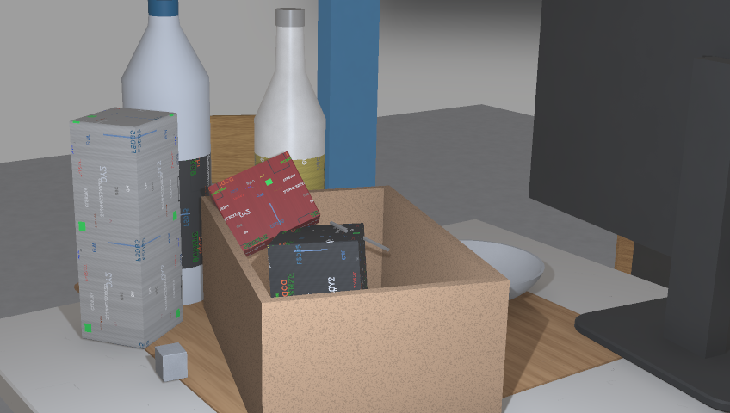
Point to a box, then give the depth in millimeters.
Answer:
(264,202), 975 millimeters

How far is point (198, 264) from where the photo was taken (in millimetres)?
1059

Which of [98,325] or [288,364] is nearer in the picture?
[288,364]

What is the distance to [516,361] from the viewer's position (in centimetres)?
94.2

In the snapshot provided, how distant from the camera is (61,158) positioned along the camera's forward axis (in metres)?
5.481

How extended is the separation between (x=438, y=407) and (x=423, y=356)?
0.159 ft

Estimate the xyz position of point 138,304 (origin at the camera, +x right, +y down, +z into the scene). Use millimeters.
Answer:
(-210, 91, 940)

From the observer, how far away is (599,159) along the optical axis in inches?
42.37

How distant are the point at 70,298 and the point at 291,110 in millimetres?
2689

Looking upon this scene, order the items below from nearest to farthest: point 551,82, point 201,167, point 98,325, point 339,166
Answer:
point 98,325 < point 201,167 < point 551,82 < point 339,166

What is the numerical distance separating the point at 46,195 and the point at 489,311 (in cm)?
427.7

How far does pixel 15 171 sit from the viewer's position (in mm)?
5192

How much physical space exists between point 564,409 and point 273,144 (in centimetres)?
40.3

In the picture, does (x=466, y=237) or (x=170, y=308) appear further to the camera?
(x=466, y=237)

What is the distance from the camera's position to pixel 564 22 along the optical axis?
1104 mm

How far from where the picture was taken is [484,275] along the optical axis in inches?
32.67

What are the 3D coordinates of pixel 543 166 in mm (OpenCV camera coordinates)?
(205, -46, 1165)

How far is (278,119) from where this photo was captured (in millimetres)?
1044
